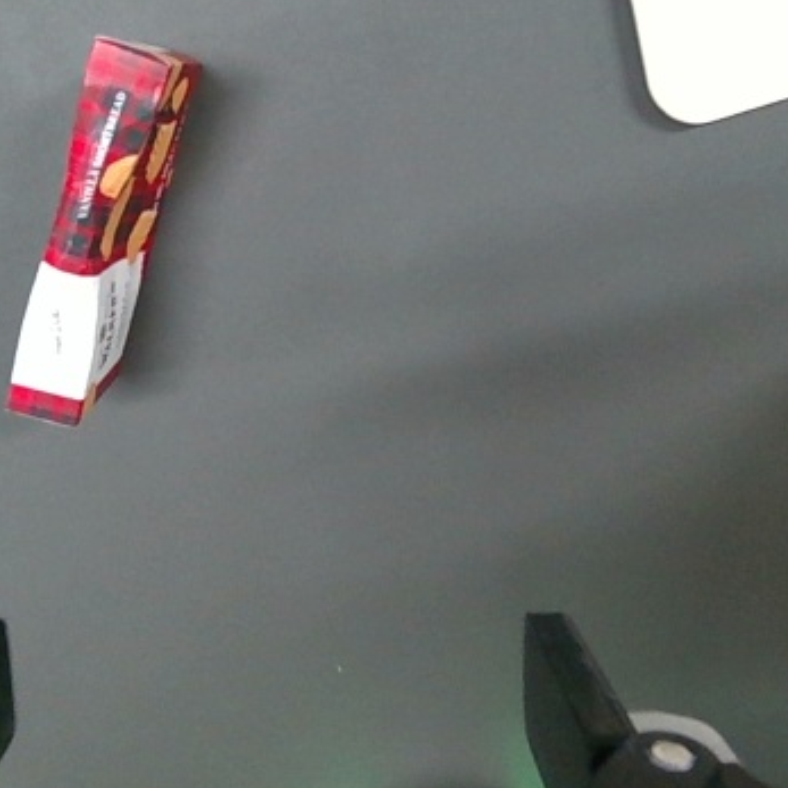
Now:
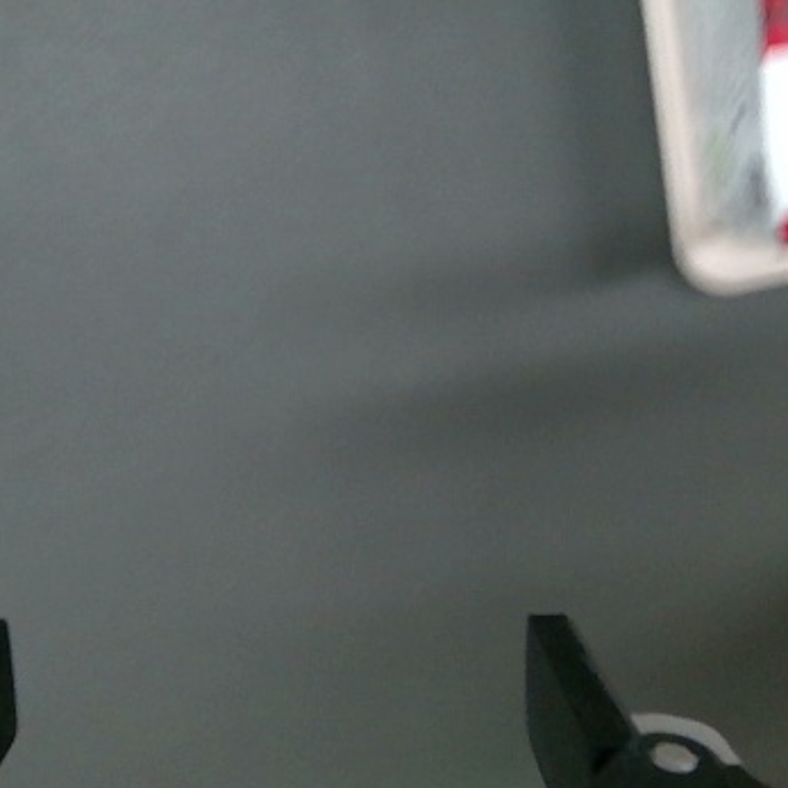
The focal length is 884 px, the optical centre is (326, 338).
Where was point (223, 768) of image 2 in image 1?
[265, 619]
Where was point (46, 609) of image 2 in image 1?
[92, 479]
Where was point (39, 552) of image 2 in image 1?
[82, 426]
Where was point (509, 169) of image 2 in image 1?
[493, 32]
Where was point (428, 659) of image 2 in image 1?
[446, 504]
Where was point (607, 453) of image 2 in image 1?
[599, 297]
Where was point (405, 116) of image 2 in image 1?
out of view
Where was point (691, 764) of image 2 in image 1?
on the gripper
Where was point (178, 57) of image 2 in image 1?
out of view
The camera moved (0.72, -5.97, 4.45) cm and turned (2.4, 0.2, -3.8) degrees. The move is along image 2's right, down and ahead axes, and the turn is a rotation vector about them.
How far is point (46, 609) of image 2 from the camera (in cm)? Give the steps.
Same point in image 1: (92, 479)
Lens distortion: small
Without the rotation = (92, 479) rotated by (-2.4, -0.2, 3.8) degrees = (77, 501)
Shift in y = 501 - 609 = -108 px
Pixels from centre = 501 - 338 = 163 px
Depth = (focal length × move down - pixels from centre × move ahead) / shift = (884 × (-5.97) - 163 × 4.45) / (-108) = (-5277.48 - 725.35) / (-108) = -6002.83 / (-108) = 55.6 cm
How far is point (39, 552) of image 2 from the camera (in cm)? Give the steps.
Same point in image 1: (82, 426)
Lens distortion: small
Without the rotation = (82, 426) rotated by (-2.4, -0.2, 3.8) degrees = (71, 447)
Shift in y = 447 - 552 = -105 px
Pixels from centre = 447 - 338 = 109 px
Depth = (focal length × move down - pixels from centre × move ahead) / shift = (884 × (-5.97) - 109 × 4.45) / (-105) = (-5277.48 - 485.05) / (-105) = -5762.53 / (-105) = 54.9 cm
